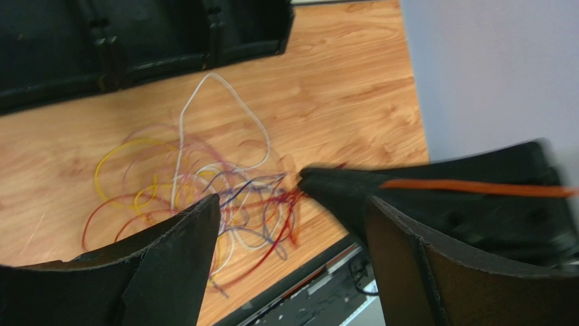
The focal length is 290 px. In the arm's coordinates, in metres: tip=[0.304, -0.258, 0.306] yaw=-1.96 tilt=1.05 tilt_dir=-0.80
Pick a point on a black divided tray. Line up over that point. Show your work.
Black divided tray: pixel (179, 44)
Where the gripper would land: (168, 187)
Error right in the picture ≈ 0.006 m
Error up in the picture ≈ 0.194 m
Picture right, in the arm's axes = (cos(yaw), sin(yaw)) = (cos(-1.96), sin(-1.96)) = (-0.379, -0.925)
Picture up, in the arm's axes = (-sin(yaw), cos(yaw)) = (0.925, -0.379)
Move = error right · picture right + error up · picture up = 0.006 · (-0.379, -0.925) + 0.194 · (0.925, -0.379) = (0.177, -0.079) m
Goal = tip + move = (0.304, -0.258) + (0.177, -0.079) = (0.481, -0.337) m
Length of the move = √(0.177² + (-0.079)²) = 0.194 m
Lined up already (within 0.02 m)? 0.194 ≥ 0.02, so no
